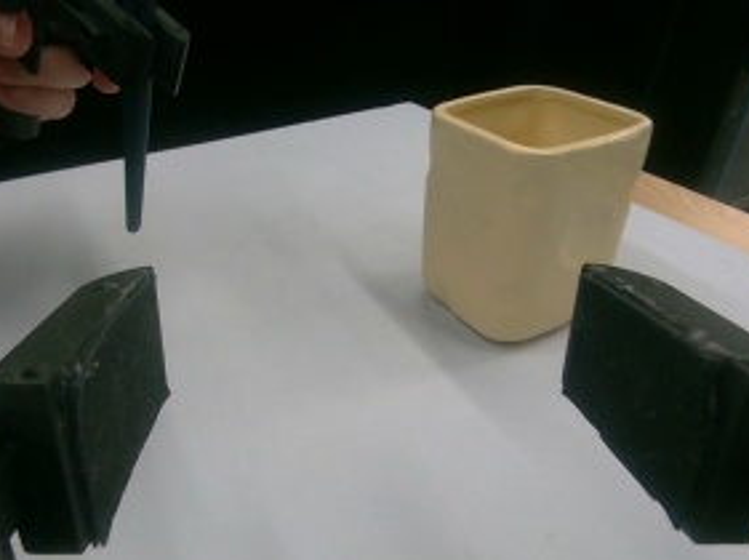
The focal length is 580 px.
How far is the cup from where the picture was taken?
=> approximately 0.254 m
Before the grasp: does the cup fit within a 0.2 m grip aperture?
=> yes
